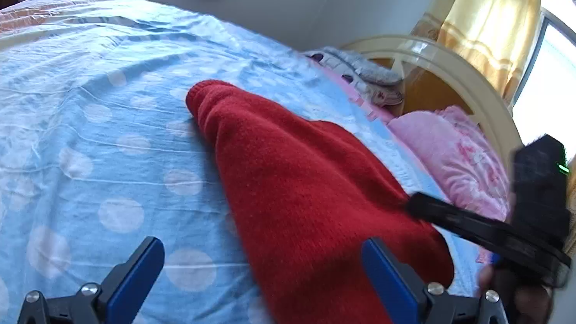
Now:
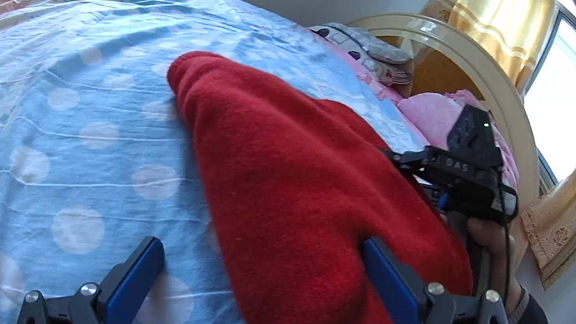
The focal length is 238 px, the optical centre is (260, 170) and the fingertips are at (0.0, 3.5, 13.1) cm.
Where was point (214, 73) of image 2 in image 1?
[228, 99]
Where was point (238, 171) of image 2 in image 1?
[250, 172]
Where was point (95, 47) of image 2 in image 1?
[119, 70]
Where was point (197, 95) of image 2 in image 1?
[218, 116]
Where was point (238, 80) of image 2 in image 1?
[247, 105]
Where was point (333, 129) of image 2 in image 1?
[324, 145]
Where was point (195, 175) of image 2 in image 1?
[214, 179]
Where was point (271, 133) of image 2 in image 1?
[274, 143]
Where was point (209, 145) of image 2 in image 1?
[228, 152]
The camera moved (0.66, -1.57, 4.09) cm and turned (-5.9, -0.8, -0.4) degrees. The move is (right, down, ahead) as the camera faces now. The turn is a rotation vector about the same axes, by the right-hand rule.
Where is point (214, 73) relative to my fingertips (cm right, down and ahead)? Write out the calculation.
Match in image 1: (228, 99)
Lens distortion: too large to triangulate
Depth ≈ 16.0 cm
Right of the camera ≈ -3.4 cm
Down from the camera ≈ -7.0 cm
Offset = (right, down, depth) - fingertips = (-3.4, -7.0, 16.0) - (0.0, 3.5, 13.1) = (-3.4, -10.5, 2.9) cm
Between the fingers? no
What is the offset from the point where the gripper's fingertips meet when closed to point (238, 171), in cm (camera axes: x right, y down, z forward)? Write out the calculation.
Match in image 1: (250, 172)
Lens distortion: small
Without the rotation = (250, 172) rotated by (5.9, 0.8, 0.4) degrees = (253, 147)
Shift in y = 147 - 171 = -24 px
Pixels from centre = 147 - 170 = -23 px
Depth = (focal length · move down - pixels from centre · move ahead) / shift = (238 · (-1.57) - (-23) · 4.09) / (-24) = (-373.66 - (-94.07)) / (-24) = -279.59 / (-24) = 11.6 cm
Right of the camera = (x - centre x) · depth / focal length = (238 - 260) · 11.6 / 238 = -1.1 cm
Down from the camera = (y - centre y) · depth / focal length = (171 - 170) · 11.6 / 238 = 0.0 cm
Offset = (right, down, depth) - fingertips = (-1.1, 0.0, 11.6) - (0.0, 3.5, 13.1) = (-1.1, -3.5, -1.5) cm
Between the fingers? no
